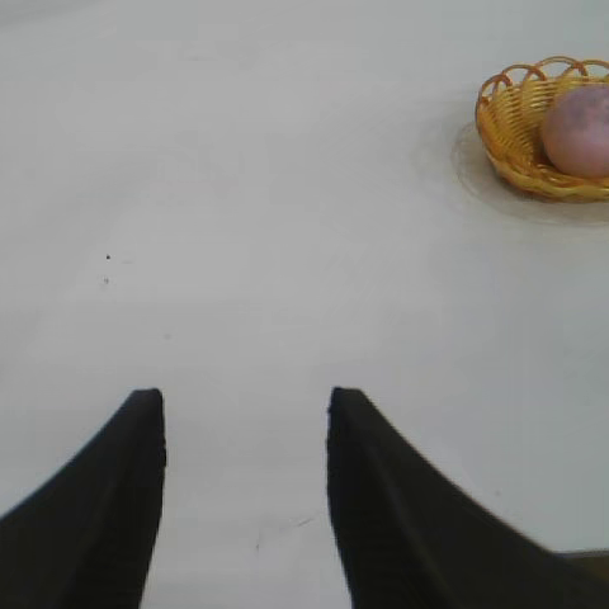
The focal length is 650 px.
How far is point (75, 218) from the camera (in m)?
0.434
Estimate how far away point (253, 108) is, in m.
0.500
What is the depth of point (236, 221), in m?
0.434
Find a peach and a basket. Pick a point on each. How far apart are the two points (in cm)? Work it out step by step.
Peach: at (593, 131), depth ≈ 41.3 cm
Basket: at (505, 138), depth ≈ 45.1 cm
Offset in the image plane ≈ 4.0 cm
Depth offset = 45.1 − 41.3 = 3.8 cm
Straight-line distance = √(offset in the image plane² + depth offset²) = √(4.0² + 3.8²) = 5.5 cm
